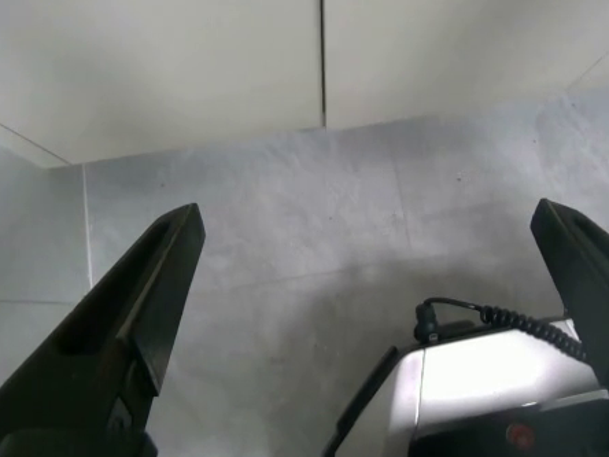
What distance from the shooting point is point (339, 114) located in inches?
25.99

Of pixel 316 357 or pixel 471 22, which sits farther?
pixel 316 357

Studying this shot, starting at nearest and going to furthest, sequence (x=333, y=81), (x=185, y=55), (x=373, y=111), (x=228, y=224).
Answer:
1. (x=185, y=55)
2. (x=333, y=81)
3. (x=373, y=111)
4. (x=228, y=224)

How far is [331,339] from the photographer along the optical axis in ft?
2.422

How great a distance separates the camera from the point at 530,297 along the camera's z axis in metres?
0.733

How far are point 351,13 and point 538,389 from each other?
0.462m

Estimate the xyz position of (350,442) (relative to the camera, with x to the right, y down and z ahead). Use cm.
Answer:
(5.4, 25.1, 51.6)

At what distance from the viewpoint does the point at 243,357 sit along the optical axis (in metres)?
0.739

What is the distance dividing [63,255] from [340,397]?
1.598ft

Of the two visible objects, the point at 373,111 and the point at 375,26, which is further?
the point at 373,111

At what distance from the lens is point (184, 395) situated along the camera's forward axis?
28.76 inches

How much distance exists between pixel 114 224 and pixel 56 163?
0.490 ft

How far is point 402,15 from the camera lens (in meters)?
0.460

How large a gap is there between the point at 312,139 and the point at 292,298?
28.5cm

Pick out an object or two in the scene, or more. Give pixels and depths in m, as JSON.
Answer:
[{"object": "floor", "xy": [310, 258], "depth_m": 0.768}]

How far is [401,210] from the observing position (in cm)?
77.8

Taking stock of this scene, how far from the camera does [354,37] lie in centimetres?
48.4

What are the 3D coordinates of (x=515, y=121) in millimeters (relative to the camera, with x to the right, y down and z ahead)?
(390, -199, 802)
